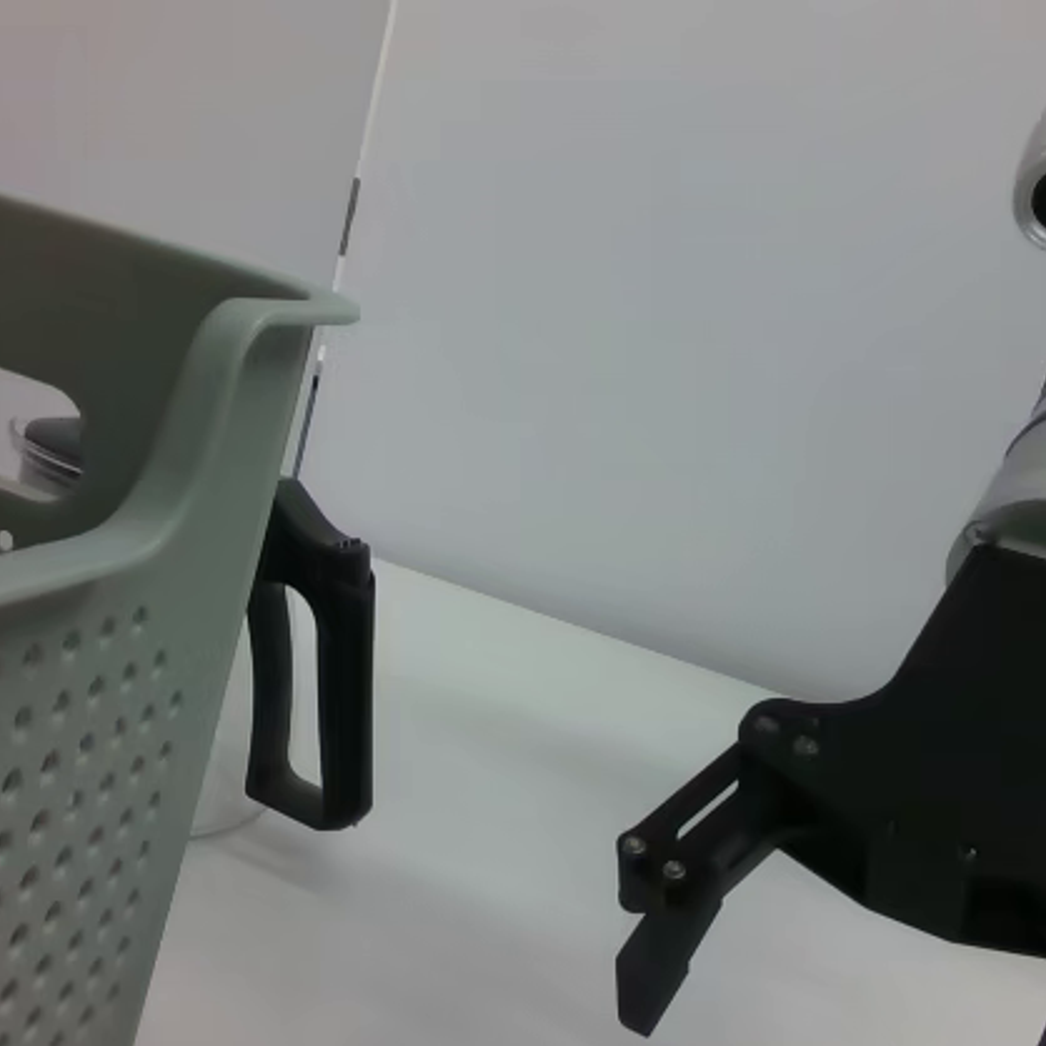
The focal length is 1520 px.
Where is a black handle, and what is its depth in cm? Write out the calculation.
Pixel: (306, 556)
Edges: (308, 824), (313, 501)
Apparent span = sqrt((313 - 308)**2 + (824 - 501)**2) = 323 px
Physical span ~ 10.3 cm
Distance from the camera = focal length * physical span / apparent span = 1520 * 10.3 / 323 = 48.5 cm
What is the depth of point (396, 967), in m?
0.451
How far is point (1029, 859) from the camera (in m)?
0.312
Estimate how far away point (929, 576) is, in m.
0.814
